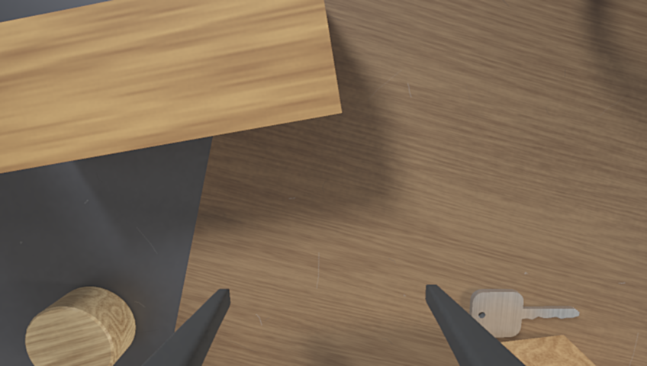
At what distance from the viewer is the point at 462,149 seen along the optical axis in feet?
0.598

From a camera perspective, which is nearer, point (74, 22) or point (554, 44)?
point (74, 22)

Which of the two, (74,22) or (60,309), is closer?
(74,22)

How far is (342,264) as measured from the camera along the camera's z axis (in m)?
0.196

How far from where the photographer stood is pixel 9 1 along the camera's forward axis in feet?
0.563

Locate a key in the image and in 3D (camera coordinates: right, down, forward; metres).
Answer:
(509, 311), at (0.104, 0.072, 0.196)

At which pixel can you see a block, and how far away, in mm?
(158, 75), 131 mm

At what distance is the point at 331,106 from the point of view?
0.434 feet

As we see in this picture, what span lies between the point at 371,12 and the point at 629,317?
0.725 ft

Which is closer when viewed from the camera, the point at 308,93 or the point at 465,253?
the point at 308,93

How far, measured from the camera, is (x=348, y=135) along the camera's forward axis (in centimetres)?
18.2

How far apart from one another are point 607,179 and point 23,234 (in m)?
0.318

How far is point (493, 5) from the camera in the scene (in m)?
0.168

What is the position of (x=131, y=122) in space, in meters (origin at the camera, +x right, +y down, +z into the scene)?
(-0.074, -0.023, 0.135)

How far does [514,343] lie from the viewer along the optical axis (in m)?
0.201

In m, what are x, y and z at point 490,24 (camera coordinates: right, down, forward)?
(0.081, -0.077, 0.170)

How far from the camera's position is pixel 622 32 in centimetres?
17.0

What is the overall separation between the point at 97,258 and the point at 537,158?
0.805 feet

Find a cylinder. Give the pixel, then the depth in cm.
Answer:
(81, 330), 18.2 cm

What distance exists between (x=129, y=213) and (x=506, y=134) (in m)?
0.205
